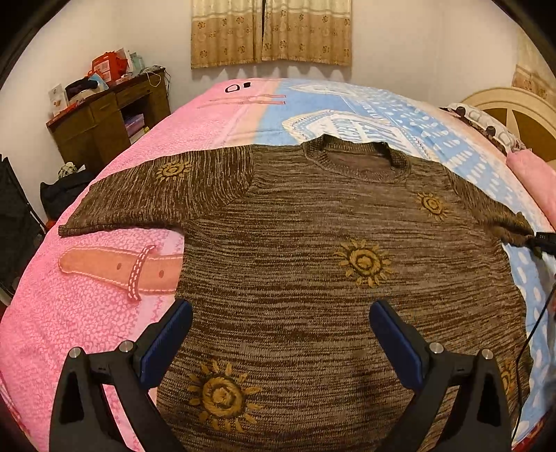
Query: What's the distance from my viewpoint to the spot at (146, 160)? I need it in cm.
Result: 29.1
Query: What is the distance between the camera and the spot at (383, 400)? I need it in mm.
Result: 101
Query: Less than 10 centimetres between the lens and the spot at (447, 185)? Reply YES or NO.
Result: NO
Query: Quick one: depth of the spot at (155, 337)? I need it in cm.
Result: 7.0
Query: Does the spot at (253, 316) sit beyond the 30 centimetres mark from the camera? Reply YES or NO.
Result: NO
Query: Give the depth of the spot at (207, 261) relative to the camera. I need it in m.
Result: 0.174
